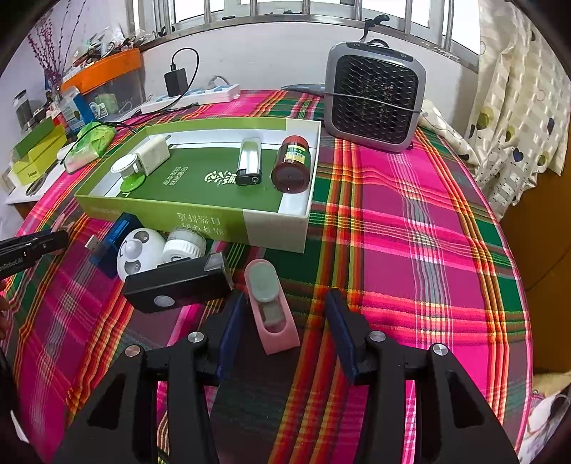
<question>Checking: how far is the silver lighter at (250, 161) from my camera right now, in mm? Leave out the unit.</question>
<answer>197</answer>
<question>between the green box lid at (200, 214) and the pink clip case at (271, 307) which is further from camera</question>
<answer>green box lid</answer>
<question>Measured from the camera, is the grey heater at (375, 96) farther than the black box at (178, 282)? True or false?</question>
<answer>True</answer>
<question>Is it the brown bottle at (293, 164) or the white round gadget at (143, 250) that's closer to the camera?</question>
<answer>white round gadget</answer>
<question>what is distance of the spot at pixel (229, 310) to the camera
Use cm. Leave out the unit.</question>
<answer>9.5</answer>
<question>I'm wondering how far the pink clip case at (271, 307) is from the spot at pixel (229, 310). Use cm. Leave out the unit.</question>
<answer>2.2</answer>
